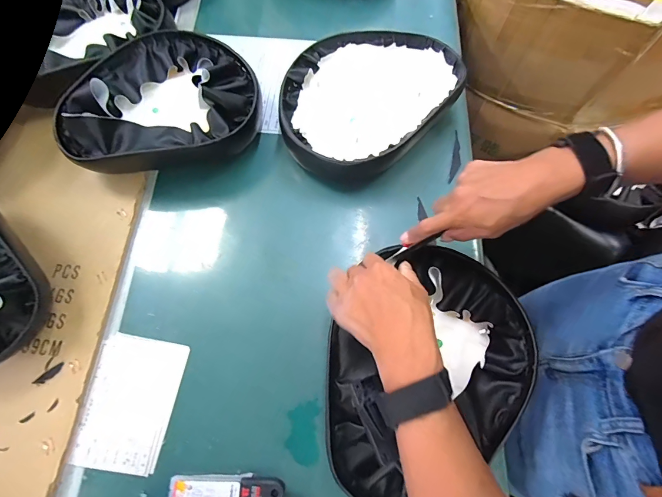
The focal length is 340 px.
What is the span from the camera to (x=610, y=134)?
283 mm

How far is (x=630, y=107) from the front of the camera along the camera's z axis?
714mm

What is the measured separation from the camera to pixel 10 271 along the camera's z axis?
0.404 metres

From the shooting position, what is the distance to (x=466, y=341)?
0.390 meters

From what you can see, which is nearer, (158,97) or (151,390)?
(151,390)

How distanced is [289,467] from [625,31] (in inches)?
33.11

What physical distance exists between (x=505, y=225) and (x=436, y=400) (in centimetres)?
17.7

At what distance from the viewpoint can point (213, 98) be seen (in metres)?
0.466

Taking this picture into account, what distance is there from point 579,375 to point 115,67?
0.729 meters

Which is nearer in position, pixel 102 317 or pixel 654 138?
pixel 654 138

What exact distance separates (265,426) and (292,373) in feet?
0.225

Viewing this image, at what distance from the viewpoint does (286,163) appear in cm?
54.3

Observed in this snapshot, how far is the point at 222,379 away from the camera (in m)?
0.432

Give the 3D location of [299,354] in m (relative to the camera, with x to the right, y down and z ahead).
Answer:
(-0.042, 0.140, 0.442)

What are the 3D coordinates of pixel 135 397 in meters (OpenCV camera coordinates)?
(-0.249, 0.189, 0.427)

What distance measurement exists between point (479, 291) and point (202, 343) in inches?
14.20

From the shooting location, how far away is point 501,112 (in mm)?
792

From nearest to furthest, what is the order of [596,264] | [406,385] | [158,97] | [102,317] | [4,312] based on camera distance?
[406,385] → [4,312] → [102,317] → [158,97] → [596,264]

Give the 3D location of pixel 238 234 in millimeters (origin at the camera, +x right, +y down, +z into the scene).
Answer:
(-137, -21, 498)

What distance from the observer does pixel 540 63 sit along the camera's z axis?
66.8 centimetres

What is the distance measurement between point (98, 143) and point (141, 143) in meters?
0.051

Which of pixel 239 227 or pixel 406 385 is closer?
pixel 406 385

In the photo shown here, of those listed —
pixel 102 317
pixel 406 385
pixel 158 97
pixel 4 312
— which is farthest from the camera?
pixel 158 97
